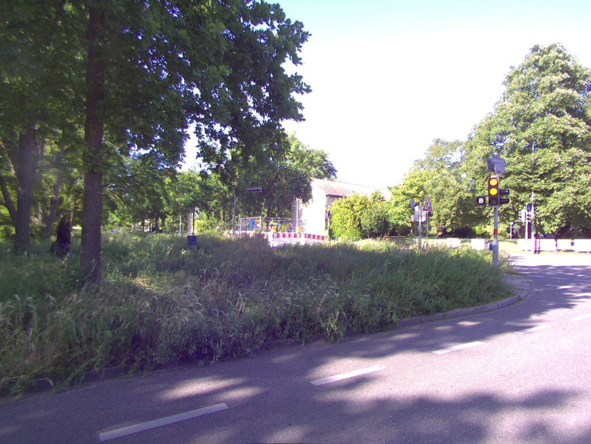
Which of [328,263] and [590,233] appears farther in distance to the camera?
[590,233]

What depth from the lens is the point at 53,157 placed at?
18.9 m

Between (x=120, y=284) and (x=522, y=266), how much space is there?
1588 centimetres

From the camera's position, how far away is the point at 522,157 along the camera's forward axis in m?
29.5

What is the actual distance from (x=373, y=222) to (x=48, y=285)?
4292 centimetres

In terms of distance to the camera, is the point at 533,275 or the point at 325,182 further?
the point at 325,182

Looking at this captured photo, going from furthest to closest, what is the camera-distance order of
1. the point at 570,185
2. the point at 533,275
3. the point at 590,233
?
the point at 590,233 → the point at 570,185 → the point at 533,275

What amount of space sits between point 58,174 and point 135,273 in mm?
17219

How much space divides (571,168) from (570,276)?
65.0 ft

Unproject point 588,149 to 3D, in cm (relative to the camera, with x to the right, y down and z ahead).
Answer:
(2325, -550, 2959)

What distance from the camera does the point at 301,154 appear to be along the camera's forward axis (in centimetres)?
3216

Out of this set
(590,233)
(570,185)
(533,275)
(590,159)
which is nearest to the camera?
(533,275)

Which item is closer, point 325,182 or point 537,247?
point 537,247

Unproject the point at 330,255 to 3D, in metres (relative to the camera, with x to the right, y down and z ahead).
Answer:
(0.84, 0.77, 8.92)

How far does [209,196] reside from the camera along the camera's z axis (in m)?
40.0

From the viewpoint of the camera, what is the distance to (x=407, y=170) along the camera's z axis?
139 ft

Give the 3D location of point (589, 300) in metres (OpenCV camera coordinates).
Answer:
(6.48, 1.67, 8.21)

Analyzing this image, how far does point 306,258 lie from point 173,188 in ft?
156

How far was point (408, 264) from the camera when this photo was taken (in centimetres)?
805

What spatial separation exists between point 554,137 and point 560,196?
499 centimetres

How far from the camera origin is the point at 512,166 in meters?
28.8

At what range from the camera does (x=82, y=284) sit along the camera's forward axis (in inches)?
203

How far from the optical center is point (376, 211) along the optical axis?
46255mm
